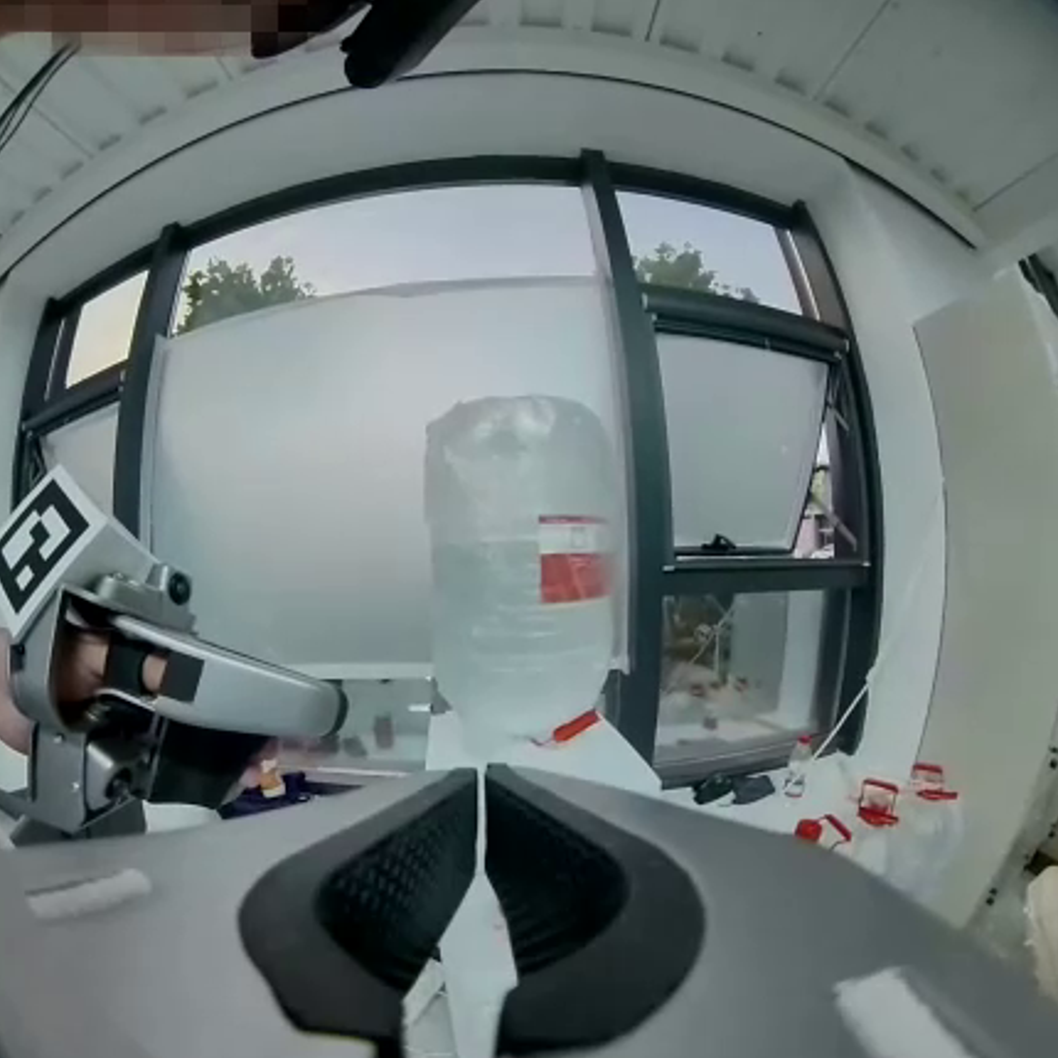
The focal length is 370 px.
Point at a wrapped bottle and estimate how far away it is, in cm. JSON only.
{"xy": [527, 530], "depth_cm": 41.0}
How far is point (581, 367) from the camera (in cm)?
98.3
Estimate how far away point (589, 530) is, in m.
0.43
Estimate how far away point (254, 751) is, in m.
0.15
